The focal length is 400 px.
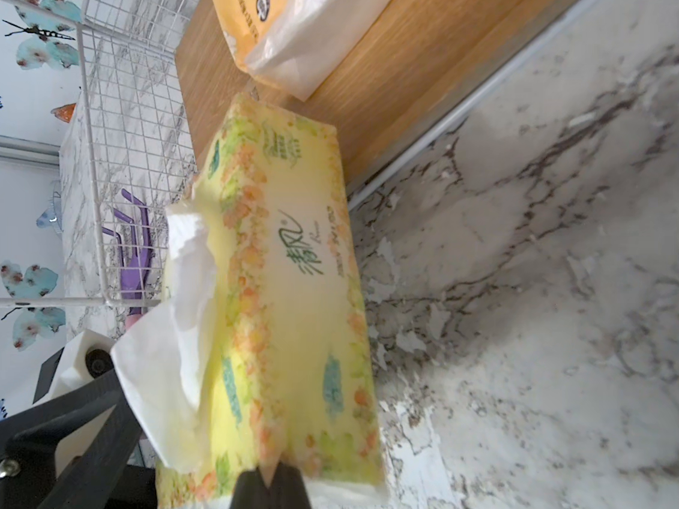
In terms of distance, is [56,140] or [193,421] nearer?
[193,421]

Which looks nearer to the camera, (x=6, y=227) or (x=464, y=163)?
(x=464, y=163)

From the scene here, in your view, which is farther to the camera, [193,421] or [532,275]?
[532,275]

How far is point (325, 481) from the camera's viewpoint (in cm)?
9.5

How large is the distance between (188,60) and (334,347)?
25.0cm

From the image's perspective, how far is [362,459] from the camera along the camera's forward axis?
10.4 centimetres

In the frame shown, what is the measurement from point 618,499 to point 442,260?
79 millimetres

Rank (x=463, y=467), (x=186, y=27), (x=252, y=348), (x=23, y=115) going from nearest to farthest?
(x=252, y=348), (x=463, y=467), (x=186, y=27), (x=23, y=115)

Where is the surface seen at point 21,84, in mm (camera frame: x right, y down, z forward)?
(-496, -251, 550)

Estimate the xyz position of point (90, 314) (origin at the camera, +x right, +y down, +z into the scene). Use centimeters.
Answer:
(-33.7, 7.6, 48.9)

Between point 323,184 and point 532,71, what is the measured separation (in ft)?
0.24

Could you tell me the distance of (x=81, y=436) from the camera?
12.3 centimetres

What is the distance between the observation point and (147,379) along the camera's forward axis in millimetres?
98

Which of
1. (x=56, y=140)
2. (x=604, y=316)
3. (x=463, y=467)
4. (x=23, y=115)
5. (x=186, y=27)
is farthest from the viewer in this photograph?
(x=56, y=140)

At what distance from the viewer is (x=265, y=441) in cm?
8.7

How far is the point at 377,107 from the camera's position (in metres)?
0.17

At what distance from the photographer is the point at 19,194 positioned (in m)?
0.64

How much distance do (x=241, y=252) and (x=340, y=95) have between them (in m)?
0.10

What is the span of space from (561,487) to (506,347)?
0.04 metres

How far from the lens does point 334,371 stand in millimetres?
109

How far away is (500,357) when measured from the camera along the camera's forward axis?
0.478ft

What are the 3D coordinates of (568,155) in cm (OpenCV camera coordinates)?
(6.5, -2.7, 13.6)

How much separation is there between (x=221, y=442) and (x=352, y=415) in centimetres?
3.5
